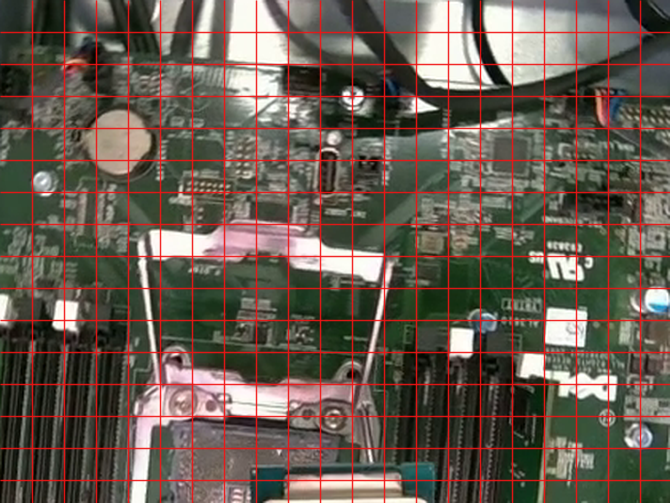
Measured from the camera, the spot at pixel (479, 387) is 19 centimeters away.
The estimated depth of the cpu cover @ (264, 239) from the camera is 20 centimeters.
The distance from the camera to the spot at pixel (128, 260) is 20 centimeters.
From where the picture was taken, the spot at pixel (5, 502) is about 19 centimeters away.
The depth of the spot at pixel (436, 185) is 20 centimeters.
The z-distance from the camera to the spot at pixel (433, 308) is 20 centimeters.
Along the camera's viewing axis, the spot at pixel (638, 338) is 20 centimeters out.
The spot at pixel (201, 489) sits 19 centimeters from the camera.
